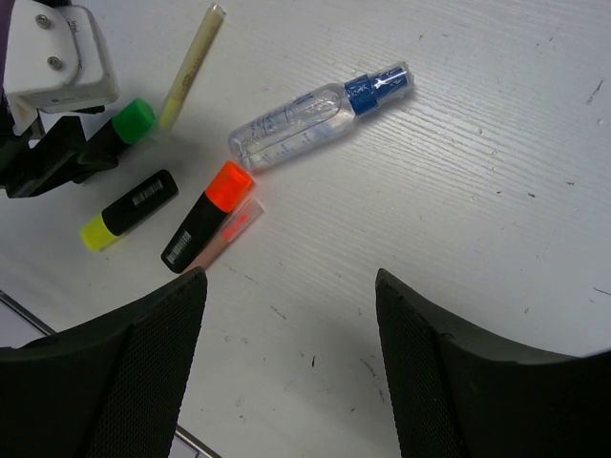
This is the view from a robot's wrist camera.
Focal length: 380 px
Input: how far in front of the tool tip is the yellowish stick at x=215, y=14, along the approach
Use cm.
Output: Approximately 23.8 cm.
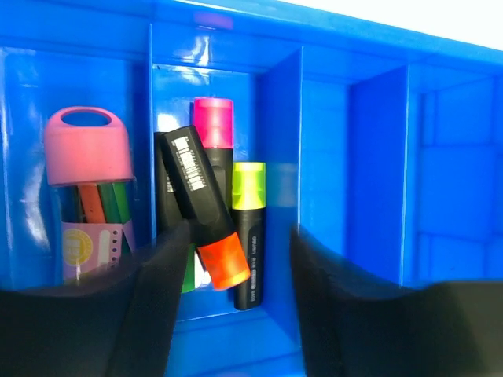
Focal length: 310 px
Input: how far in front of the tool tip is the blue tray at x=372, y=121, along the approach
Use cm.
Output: Approximately 11.1 cm.
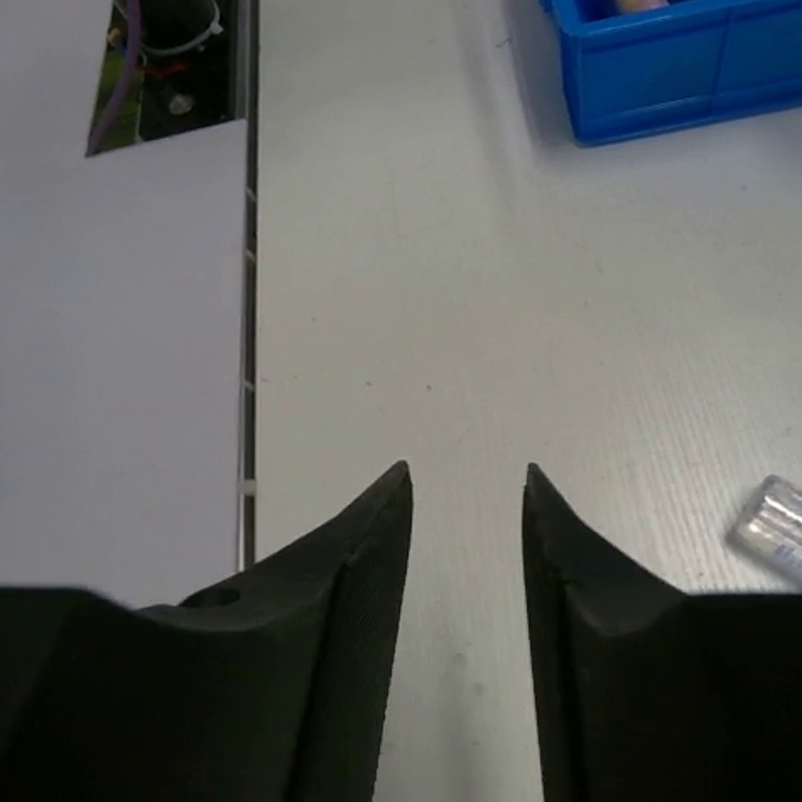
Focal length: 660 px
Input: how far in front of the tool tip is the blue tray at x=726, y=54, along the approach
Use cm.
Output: Approximately 30.5 cm.
